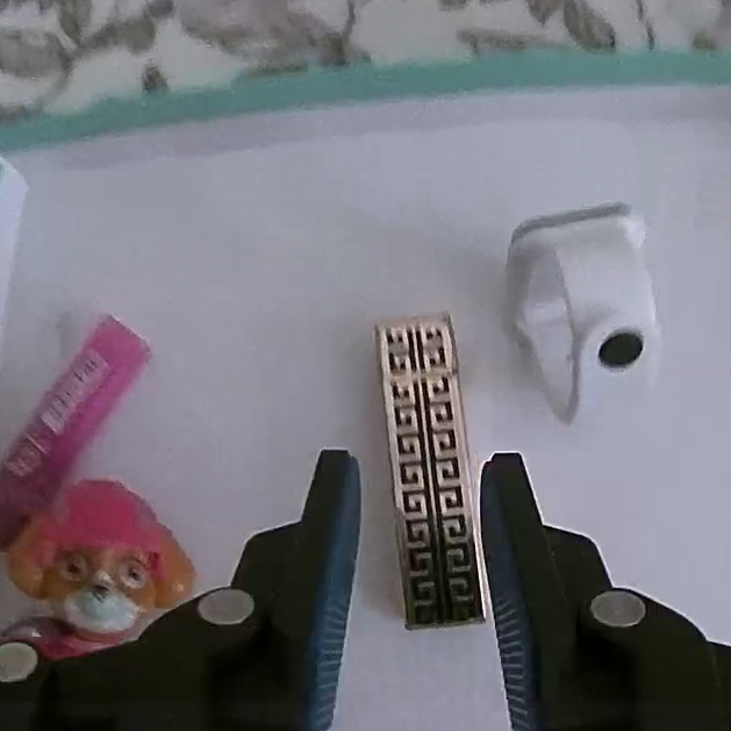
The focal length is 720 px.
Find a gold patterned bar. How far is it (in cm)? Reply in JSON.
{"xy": [434, 480], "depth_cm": 17.1}
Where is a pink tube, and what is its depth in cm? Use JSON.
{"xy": [110, 359], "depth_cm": 19.4}
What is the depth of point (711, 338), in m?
0.196
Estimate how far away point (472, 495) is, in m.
0.177
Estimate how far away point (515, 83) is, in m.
0.211
